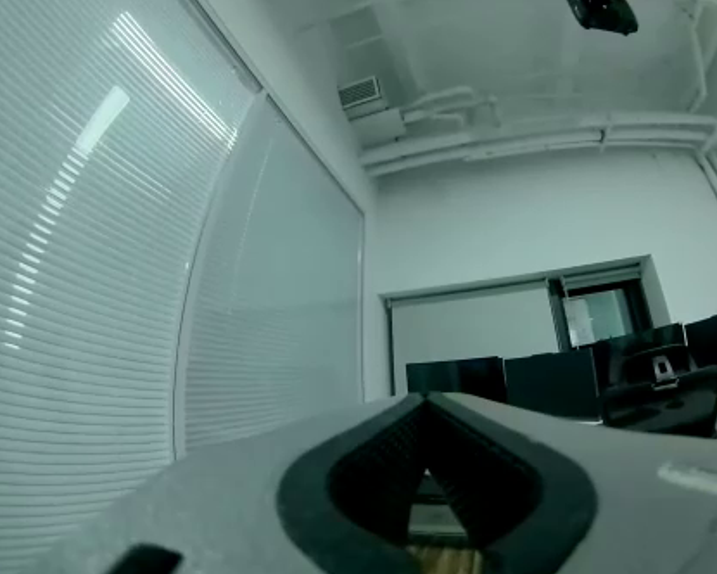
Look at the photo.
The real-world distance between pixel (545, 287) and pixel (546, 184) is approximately 2.9 feet.
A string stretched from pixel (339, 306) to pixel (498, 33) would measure 7.9 feet.
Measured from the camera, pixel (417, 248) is 6.6 feet away.
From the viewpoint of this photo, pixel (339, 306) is 5.1 feet away.
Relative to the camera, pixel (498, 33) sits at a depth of 4.4 feet.
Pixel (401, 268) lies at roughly 6.6 feet from the camera.
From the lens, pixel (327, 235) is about 5.0 feet away.
